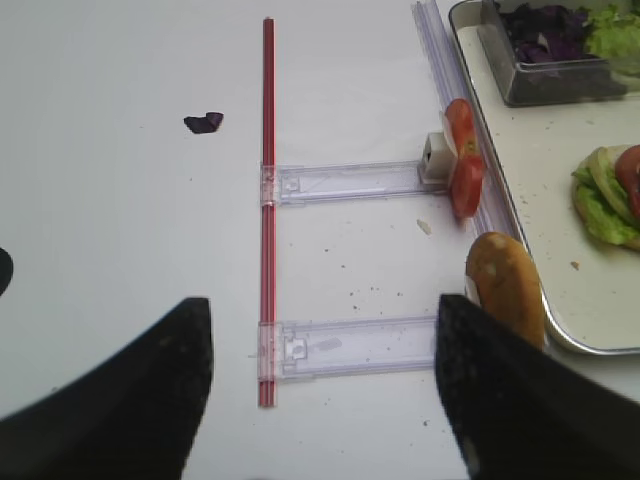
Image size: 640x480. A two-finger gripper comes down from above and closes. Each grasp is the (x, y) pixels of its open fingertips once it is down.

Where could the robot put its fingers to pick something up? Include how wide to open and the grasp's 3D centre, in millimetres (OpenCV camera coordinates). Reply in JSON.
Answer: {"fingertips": [[404, 166], [494, 160]], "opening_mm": 69, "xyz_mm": [99, -41, 378]}

